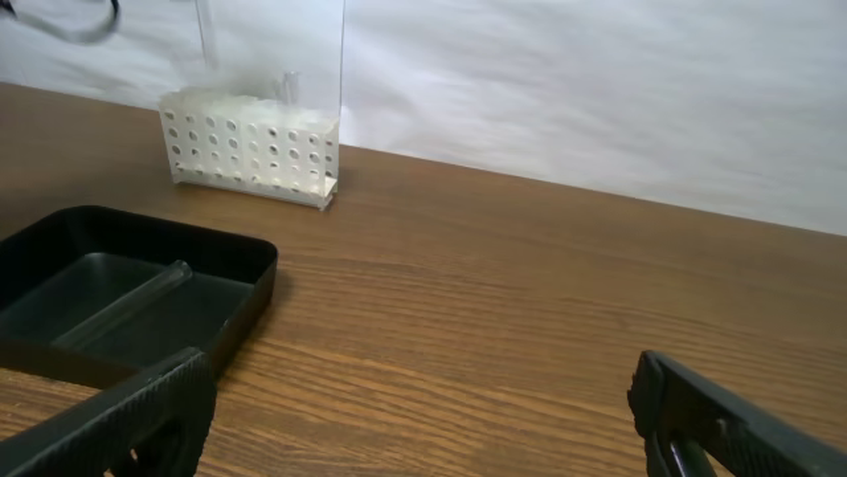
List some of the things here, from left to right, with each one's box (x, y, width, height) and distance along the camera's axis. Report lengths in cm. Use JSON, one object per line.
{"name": "black tray", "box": [0, 207, 277, 181], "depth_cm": 33.4}
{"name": "clear glass tube", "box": [52, 261, 141, 87], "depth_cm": 35.5}
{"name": "white perforated rack", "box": [159, 91, 180, 118], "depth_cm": 46.6}
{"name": "clear glass tube", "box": [195, 0, 23, 72], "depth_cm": 59.8}

